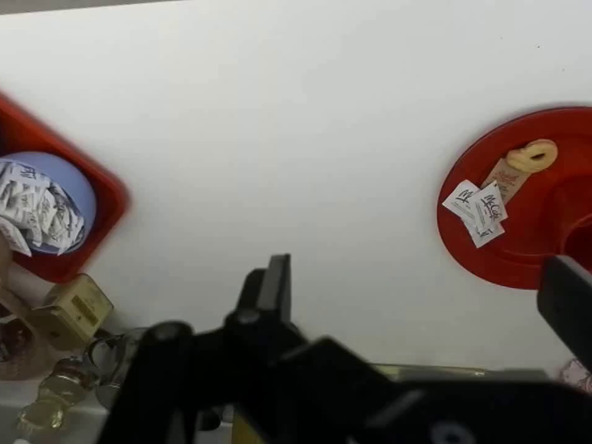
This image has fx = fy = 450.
In this photo, of the blue bowl near (82,181) and point (116,311), the more distant one is point (116,311).
The red tray near (110,195) appears at a camera distance of 66.1 centimetres.
The estimated distance from the white desk near (302,154) to the blue bowl near (82,181) is 29.2 centimetres.
Relative to the camera, point (25,419) sits at a depth of 87.9 centimetres.
